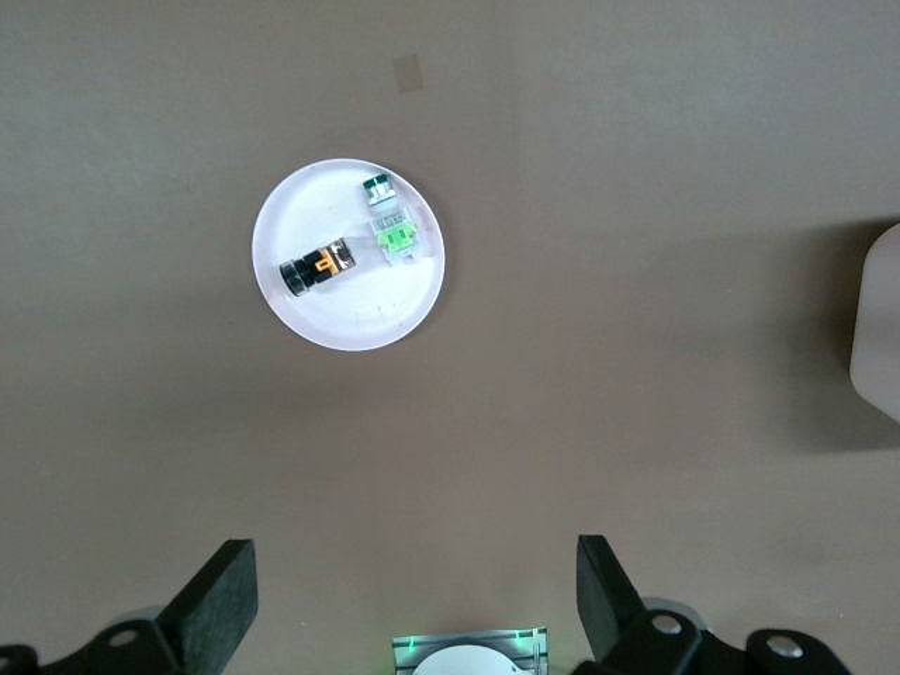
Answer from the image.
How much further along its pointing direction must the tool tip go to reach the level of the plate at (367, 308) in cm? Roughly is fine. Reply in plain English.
Around 40 cm forward.

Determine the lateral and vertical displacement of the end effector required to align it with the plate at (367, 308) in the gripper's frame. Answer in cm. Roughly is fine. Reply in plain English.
About 8 cm left and 6 cm up.

